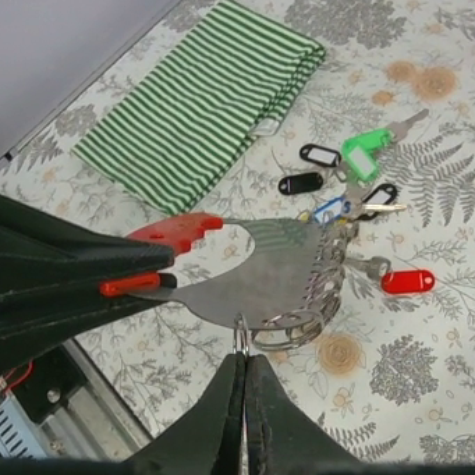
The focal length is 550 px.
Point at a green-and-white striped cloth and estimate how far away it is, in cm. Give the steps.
Location: (237, 73)
Opposite edges: (124, 186), (283, 26)
Size in pixels = √((283 − 124)² + (186 − 26)²) = 226 px
Actual size ≈ 26.9 cm
Distance from the camera = focal length × actual size / size in pixels = 550 × 26.9 / 226 = 65.5 cm
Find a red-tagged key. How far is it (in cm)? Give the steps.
Location: (399, 282)
Opposite edges: (380, 284), (434, 279)
Size in pixels = √((434 − 380)² + (284 − 279)²) = 54 px
Actual size ≈ 4.9 cm
Distance from the camera = focal length × actual size / size in pixels = 550 × 4.9 / 54 = 49.9 cm
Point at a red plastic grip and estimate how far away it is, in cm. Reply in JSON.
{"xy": [181, 241], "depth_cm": 19.6}
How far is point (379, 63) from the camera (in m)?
0.609
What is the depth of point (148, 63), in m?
0.712
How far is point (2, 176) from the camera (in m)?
0.713
